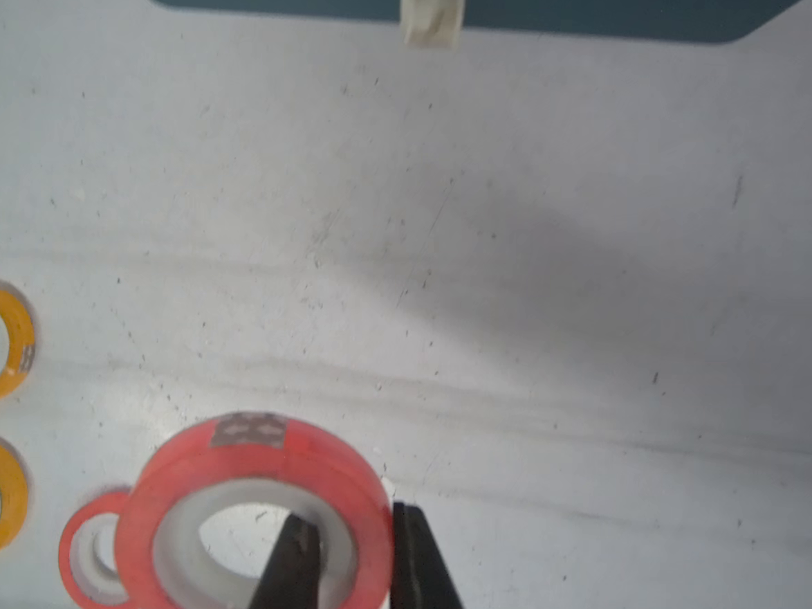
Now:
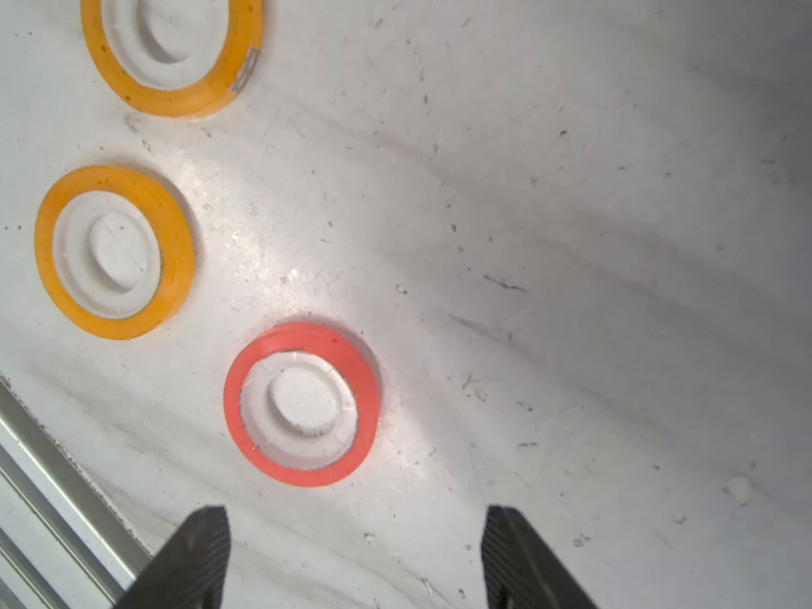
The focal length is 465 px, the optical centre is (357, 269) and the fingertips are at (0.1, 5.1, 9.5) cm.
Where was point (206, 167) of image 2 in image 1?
[20, 420]
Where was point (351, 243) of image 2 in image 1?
[116, 431]
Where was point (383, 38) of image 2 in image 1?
[98, 312]
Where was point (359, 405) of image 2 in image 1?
[146, 534]
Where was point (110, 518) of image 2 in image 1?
out of view
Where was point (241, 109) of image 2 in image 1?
[33, 378]
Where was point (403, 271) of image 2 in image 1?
[150, 435]
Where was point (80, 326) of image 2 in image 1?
out of view
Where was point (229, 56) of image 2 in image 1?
[12, 354]
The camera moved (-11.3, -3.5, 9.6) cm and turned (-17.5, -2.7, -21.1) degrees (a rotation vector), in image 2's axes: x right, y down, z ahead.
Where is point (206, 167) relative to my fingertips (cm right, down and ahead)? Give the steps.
Match in image 1: (20, 420)
Lens distortion: small
With the camera's turn undone = (20, 420) rotated by (17.5, 2.7, 21.1) degrees = (51, 154)
Parallax in x = 51 - 206 = -155 px
Pixels from centre = 51 - 357 = -306 px
Depth = (focal length * move right - pixels from centre * move ahead) / parallax = (465 * (-11.3) - (-306) * 9.6) / (-155) = (-5254.5 - (-2937.6)) / (-155) = -2316.9 / (-155) = 14.9 cm
Right of the camera ≈ -4.8 cm
Down from the camera ≈ -3.0 cm
Offset = (right, down, depth) - fingertips = (-4.8, -3.0, 14.9) - (0.1, 5.1, 9.5) = (-4.9, -8.1, 5.4) cm
Would closing now pinch that exact spot? no
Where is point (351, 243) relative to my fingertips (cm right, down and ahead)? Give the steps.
Match in image 1: (116, 431)
Lens distortion: small
With the camera's turn undone = (116, 431) rotated by (17.5, 2.7, 21.1) degrees = (135, 197)
Parallax in x = 135 - 351 = -216 px
Pixels from centre = 135 - 357 = -222 px
Depth = (focal length * move right - pixels from centre * move ahead) / parallax = (465 * (-11.3) - (-222) * 9.6) / (-216) = (-5254.5 - (-2131.2)) / (-216) = -3123.3 / (-216) = 14.5 cm
Right of the camera = (x - centre x) * depth / focal length = (351 - 357) * 14.5 / 465 = -0.2 cm
Down from the camera = (y - centre y) * depth / focal length = (243 - 269) * 14.5 / 465 = -0.8 cm
Offset = (right, down, depth) - fingertips = (-0.2, -0.8, 14.5) - (0.1, 5.1, 9.5) = (-0.3, -5.9, 5.0) cm
Would closing now pinch that exact spot? no
